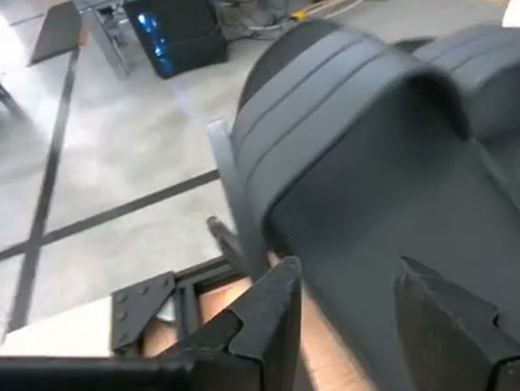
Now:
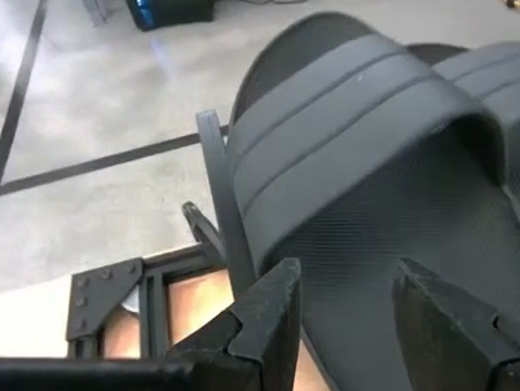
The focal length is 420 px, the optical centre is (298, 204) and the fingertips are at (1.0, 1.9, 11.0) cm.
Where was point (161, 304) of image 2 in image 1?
[193, 312]
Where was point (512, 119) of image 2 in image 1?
[475, 83]
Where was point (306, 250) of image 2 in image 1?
[304, 223]
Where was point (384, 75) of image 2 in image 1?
[353, 56]
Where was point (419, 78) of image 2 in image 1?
[382, 53]
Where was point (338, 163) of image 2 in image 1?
[315, 130]
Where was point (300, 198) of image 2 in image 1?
[292, 167]
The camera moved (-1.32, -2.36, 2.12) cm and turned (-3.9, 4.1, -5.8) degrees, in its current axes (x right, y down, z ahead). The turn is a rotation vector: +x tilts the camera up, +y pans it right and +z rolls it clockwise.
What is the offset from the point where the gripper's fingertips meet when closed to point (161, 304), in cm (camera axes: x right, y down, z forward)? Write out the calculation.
Match in image 1: (193, 312)
Lens distortion: small
With the camera's turn undone = (193, 312) rotated by (3.9, -4.1, 5.8) degrees = (153, 271)
Disparity in y = 271 − 304 = -33 px
Pixels from centre = 271 − 204 = 67 px
Depth = (focal length × move down − pixels from centre × move ahead) / disparity = (420 × (-2.36) − 67 × 2.12) / (-33) = (-991.2 − 142.04) / (-33) = -1133.24 / (-33) = 34.3 cm
Right of the camera ≈ -11.3 cm
Down from the camera ≈ 8.2 cm
Offset = (right, down, depth) − fingertips = (-11.3, 8.2, 34.3) − (1.0, 1.9, 11.0) = (-12.3, 6.3, 23.3) cm
Between the fingers? no
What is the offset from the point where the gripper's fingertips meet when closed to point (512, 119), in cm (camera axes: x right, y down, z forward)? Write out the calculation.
Match in image 1: (475, 83)
Lens distortion: small
With the camera's turn undone = (475, 83) rotated by (3.9, -4.1, 5.8) degrees = (456, 72)
Disparity in x = 456 − 512 = -56 px
Pixels from centre = 456 − 298 = 158 px
Depth = (focal length × move right − pixels from centre × move ahead) / disparity = (420 × (-1.32) − 158 × 2.12) / (-56) = (-554.4 − 334.96) / (-56) = -889.36 / (-56) = 15.9 cm
Right of the camera = (x − centre x) × depth / focal length = (512 − 298) × 15.9 / 420 = 8.1 cm
Down from the camera = (y − centre y) × depth / focal length = (119 − 204) × 15.9 / 420 = -3.2 cm
Offset = (right, down, depth) − fingertips = (8.1, -3.2, 15.9) − (1.0, 1.9, 11.0) = (7.1, -5.1, 4.9) cm
Between the fingers? no
